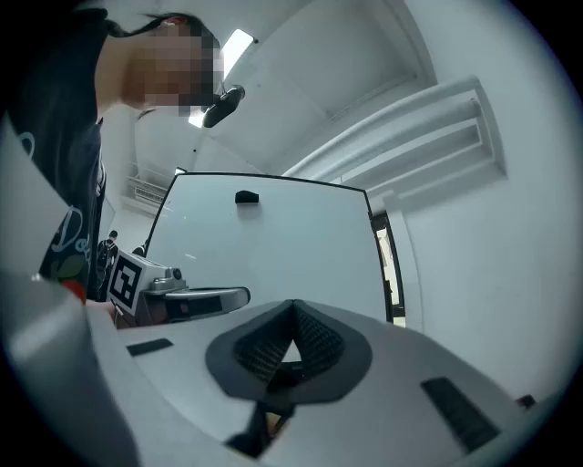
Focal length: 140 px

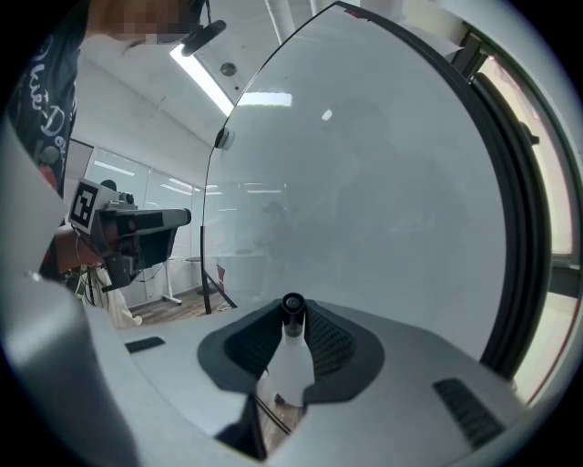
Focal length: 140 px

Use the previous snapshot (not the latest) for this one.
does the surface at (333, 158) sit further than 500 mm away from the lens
yes
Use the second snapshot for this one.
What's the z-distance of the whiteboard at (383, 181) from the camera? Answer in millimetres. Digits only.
110
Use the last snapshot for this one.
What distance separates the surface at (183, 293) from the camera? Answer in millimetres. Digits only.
2357
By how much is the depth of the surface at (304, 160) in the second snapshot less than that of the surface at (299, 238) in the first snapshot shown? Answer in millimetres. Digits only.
445
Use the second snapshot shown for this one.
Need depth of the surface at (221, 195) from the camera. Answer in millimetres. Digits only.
517
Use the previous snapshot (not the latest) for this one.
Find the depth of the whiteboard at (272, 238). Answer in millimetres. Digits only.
608
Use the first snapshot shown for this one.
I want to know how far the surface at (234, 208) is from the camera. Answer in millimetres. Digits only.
631
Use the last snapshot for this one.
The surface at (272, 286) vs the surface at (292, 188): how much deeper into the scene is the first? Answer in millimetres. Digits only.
35
